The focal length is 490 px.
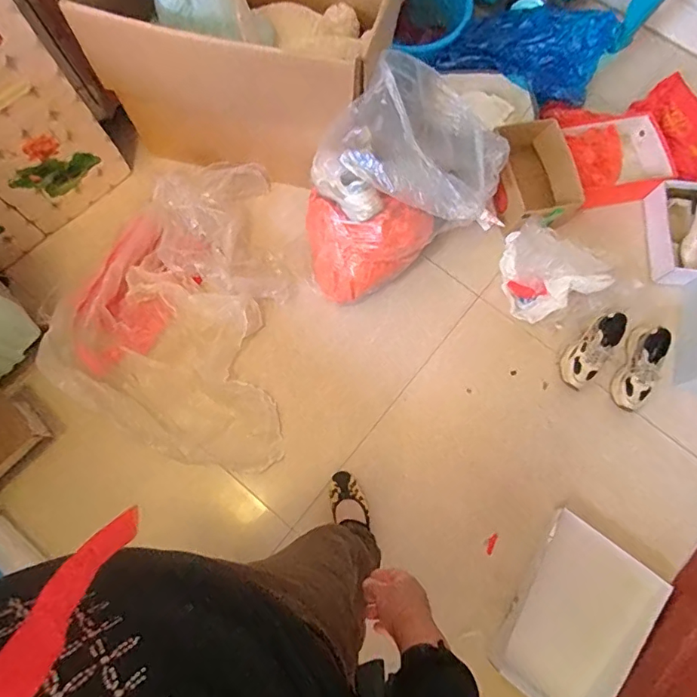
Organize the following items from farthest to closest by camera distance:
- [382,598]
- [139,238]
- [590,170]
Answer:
[590,170] > [139,238] > [382,598]

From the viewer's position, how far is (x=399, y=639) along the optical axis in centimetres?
48.9

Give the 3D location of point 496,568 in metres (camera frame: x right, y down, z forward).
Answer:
(0.363, 0.539, 1.195)

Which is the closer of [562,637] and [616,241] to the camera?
[562,637]

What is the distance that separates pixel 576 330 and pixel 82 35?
140.4 cm

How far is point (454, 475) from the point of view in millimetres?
1254

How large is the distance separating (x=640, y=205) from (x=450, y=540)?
110.2cm

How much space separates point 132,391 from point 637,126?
162.9 centimetres

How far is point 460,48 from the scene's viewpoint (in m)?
1.434

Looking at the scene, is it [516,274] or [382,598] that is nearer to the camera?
[382,598]

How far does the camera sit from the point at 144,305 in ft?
4.187

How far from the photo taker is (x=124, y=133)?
1.411 m

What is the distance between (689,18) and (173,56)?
153.2 cm

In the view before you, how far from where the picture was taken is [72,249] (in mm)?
1472

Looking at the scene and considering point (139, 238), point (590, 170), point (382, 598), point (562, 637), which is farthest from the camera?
point (590, 170)

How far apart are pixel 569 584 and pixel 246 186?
134.8 centimetres

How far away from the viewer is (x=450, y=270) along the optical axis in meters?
1.379

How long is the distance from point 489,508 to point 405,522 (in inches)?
8.45

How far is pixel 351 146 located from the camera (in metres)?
1.046

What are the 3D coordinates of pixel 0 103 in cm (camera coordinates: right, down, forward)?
(-74.1, -52.1, 103.8)

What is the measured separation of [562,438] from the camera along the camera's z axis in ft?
4.212

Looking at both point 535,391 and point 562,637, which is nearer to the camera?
point 562,637

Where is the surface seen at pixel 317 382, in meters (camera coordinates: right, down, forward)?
(-0.081, 0.089, 1.292)
